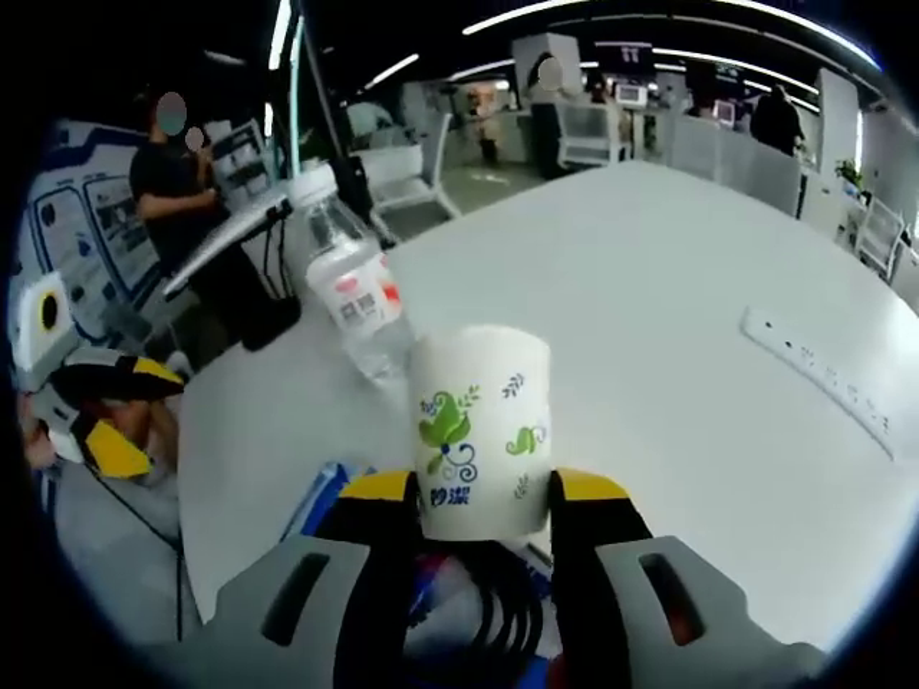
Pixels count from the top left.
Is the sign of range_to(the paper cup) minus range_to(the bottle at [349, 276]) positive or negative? negative
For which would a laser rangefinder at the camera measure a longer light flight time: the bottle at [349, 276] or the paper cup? the bottle
